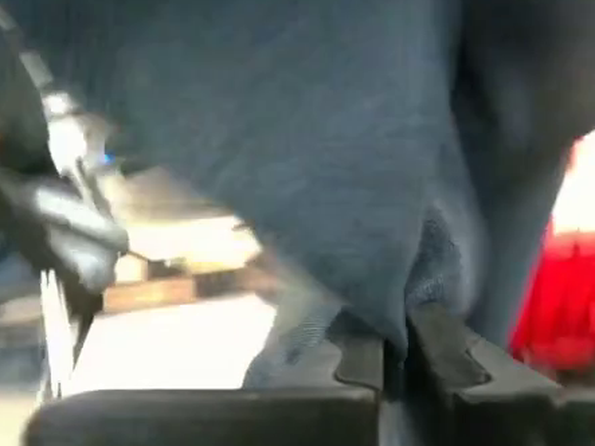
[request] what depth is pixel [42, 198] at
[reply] about 0.623 m
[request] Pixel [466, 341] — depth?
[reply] about 0.068 m
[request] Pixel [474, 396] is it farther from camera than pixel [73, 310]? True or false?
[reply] false
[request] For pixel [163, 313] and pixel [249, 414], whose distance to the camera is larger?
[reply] pixel [163, 313]
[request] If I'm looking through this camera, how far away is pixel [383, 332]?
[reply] about 0.079 m
